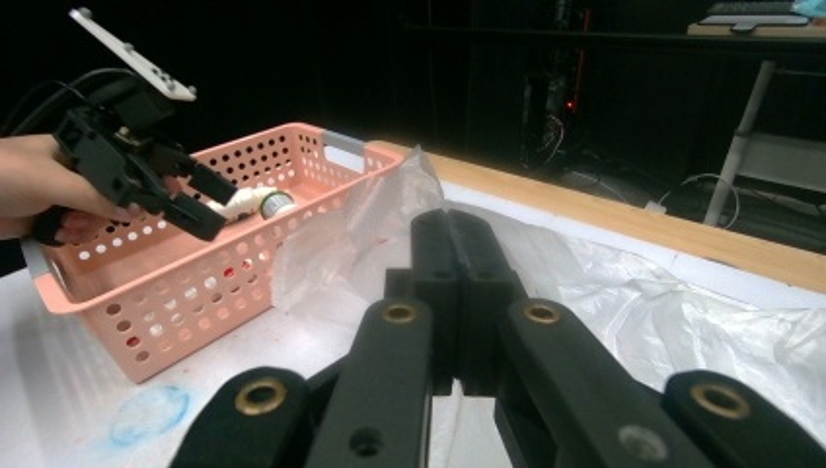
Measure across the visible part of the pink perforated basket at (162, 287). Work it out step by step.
True span ≈ 28.4 cm
Edges: (80, 316), (388, 149)
Span in pixels = √((388 - 80)² + (316 - 149)²) = 350 px
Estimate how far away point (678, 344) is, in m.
0.276
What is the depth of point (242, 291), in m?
0.333
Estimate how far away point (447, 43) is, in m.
1.370
